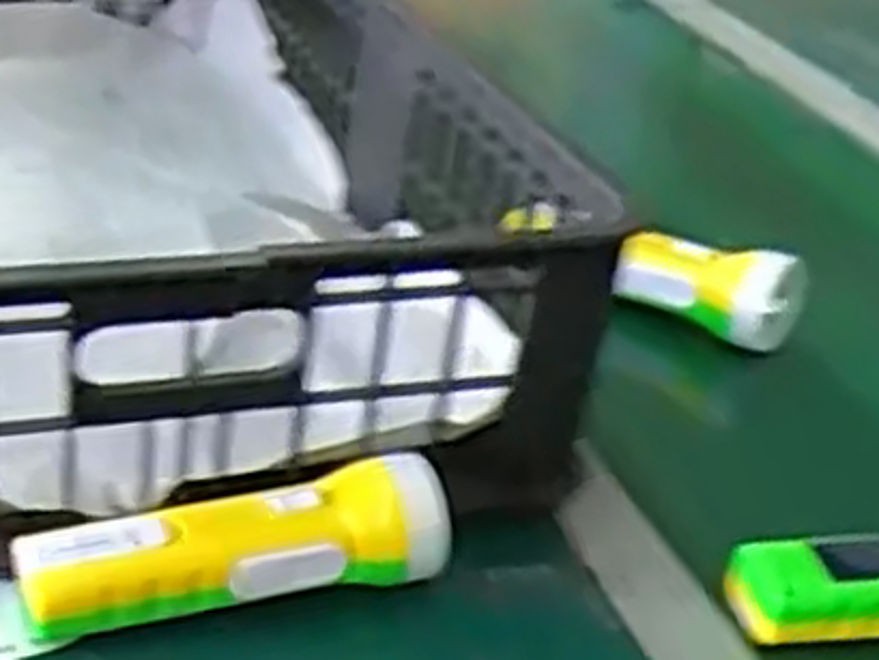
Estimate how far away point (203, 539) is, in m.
0.579
